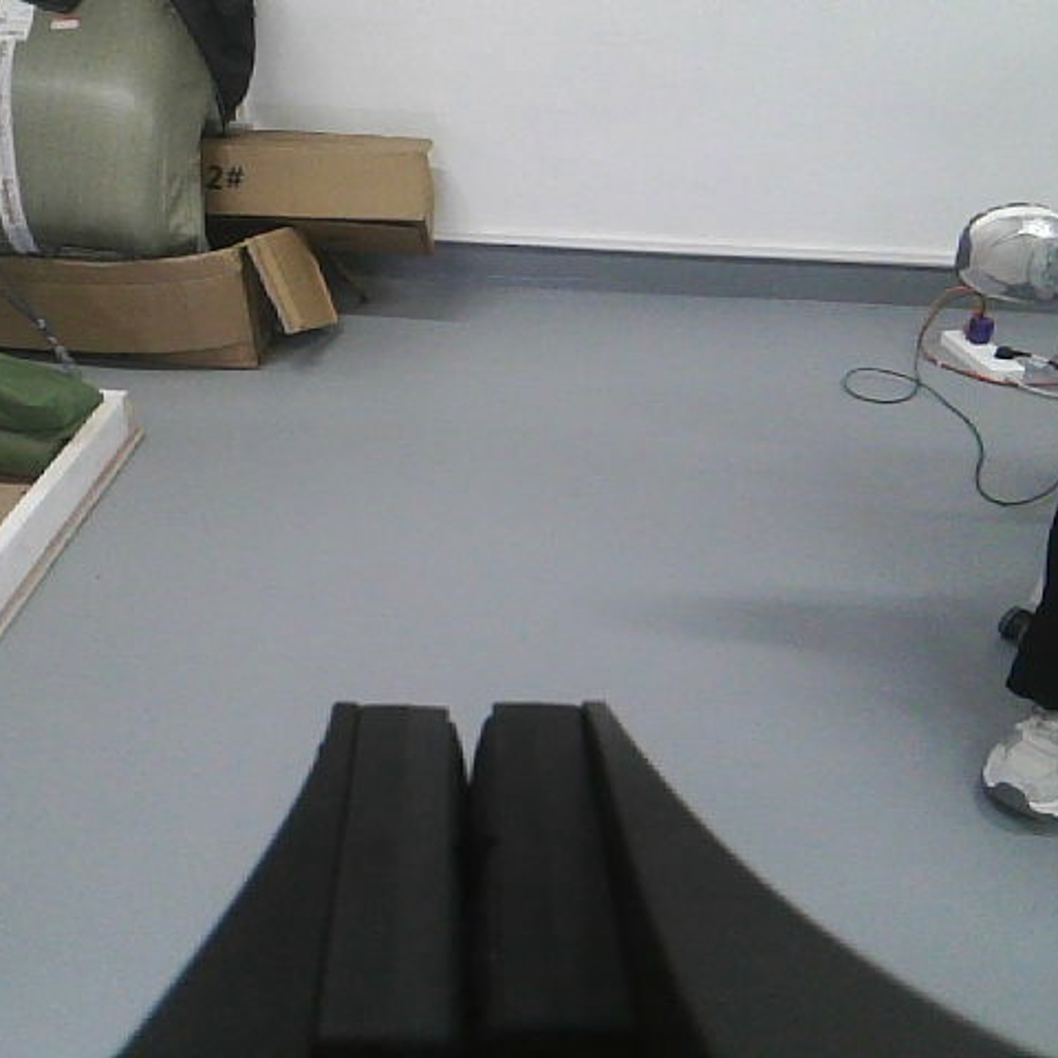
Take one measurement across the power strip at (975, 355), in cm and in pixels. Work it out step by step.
Actual size ≈ 18.0 cm
Endpoints: (943, 343), (1022, 375)
Apparent size = √((1022 - 943)² + (375 - 343)²) = 85 px
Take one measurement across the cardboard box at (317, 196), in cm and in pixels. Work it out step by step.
Actual size ≈ 25.2 cm
Endpoints: (315, 242), (321, 132)
Apparent size = √((321 - 315)² + (242 - 132)²) = 110 px
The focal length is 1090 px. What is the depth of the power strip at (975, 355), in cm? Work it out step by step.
Depth = focal length · actual size / apparent size = 1090 · 18.0 / 85 = 230.8 cm
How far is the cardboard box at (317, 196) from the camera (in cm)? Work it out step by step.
Depth = focal length · actual size / apparent size = 1090 · 25.2 / 110 = 249.7 cm
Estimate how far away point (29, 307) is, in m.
2.23
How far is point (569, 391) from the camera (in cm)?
228.6
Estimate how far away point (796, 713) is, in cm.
146.4
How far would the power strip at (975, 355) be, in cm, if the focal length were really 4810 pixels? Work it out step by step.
Depth = focal length · actual size / apparent size = 4810 · 18.0 / 85 = 1018.6 cm
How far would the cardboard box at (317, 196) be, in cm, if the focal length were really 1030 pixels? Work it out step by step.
Depth = focal length · actual size / apparent size = 1030 · 25.2 / 110 = 236.0 cm
